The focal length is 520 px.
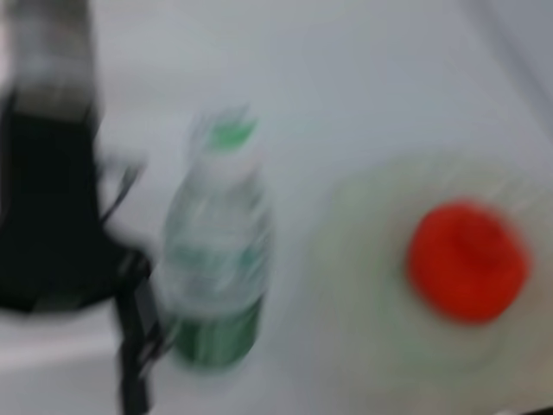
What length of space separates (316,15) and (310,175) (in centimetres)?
32.5

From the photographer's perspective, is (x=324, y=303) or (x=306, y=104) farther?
(x=306, y=104)

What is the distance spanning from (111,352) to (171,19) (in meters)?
0.466

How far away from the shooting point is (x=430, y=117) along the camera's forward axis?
594 mm

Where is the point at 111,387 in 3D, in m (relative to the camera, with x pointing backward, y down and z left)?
(-0.342, 0.116, 0.110)

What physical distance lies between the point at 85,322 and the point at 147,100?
26.7 cm

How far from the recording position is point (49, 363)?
1.145ft

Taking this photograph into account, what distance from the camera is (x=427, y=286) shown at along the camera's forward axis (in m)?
0.381

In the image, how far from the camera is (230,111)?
0.555 m

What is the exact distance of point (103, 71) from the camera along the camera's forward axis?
0.581 m

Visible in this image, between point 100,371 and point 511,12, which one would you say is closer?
point 100,371

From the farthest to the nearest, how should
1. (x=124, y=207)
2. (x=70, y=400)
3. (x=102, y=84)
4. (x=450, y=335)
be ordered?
(x=102, y=84) → (x=124, y=207) → (x=450, y=335) → (x=70, y=400)

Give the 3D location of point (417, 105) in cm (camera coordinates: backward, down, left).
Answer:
(-60.8, -12.0, -15.7)

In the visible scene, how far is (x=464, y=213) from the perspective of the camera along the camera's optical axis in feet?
1.313

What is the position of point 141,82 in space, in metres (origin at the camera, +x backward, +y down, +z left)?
(-0.575, -0.138, 0.154)

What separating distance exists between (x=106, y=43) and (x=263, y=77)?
0.189 meters

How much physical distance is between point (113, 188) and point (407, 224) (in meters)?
0.256

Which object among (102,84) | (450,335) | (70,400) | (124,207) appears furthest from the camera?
(102,84)

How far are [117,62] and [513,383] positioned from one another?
0.506 meters

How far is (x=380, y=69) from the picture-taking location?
0.651m

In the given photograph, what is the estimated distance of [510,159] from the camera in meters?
0.555

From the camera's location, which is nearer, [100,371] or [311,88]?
[100,371]

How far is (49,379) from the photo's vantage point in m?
0.341
